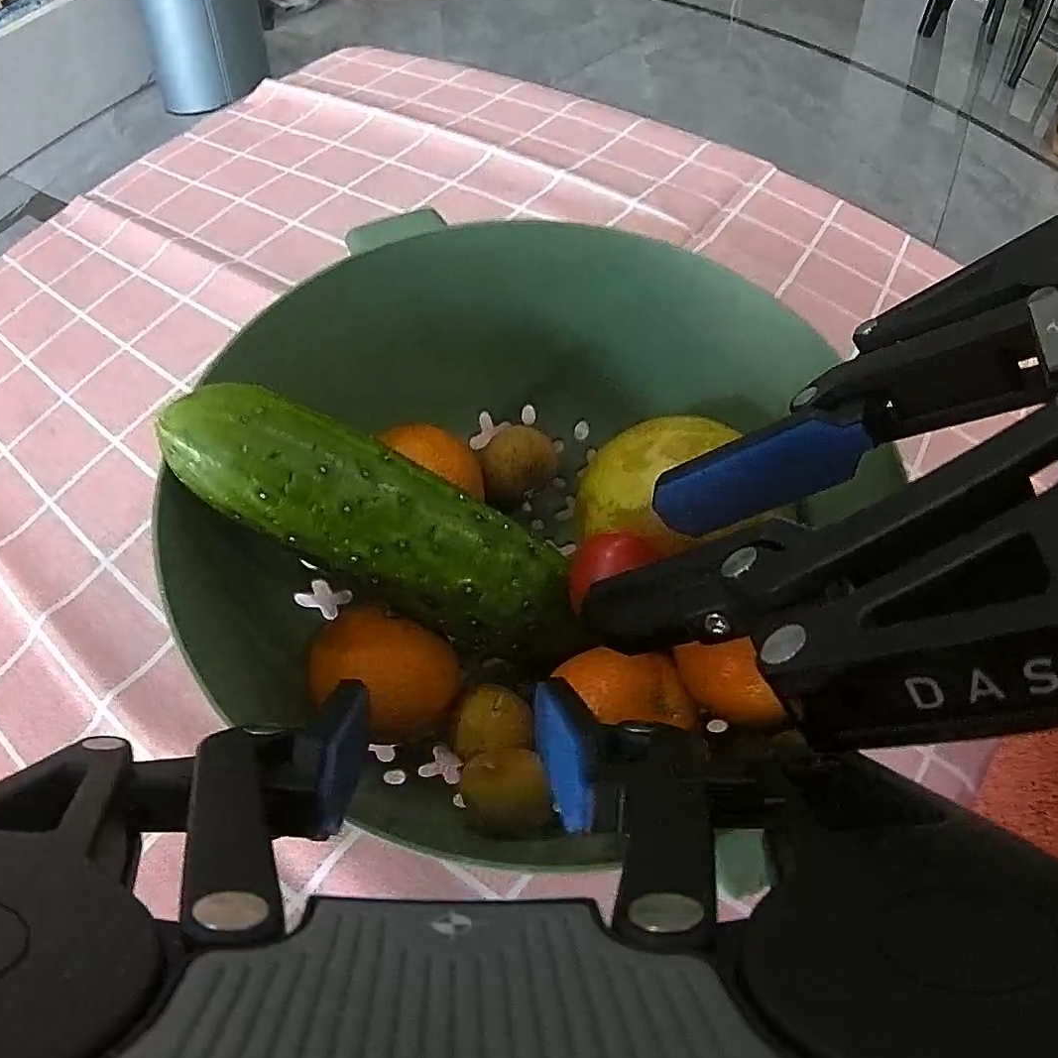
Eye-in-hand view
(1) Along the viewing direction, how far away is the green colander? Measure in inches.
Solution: I'd say 9.9in.
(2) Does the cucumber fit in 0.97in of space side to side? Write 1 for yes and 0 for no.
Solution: 0
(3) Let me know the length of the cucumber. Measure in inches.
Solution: Around 4.9in, longest side.
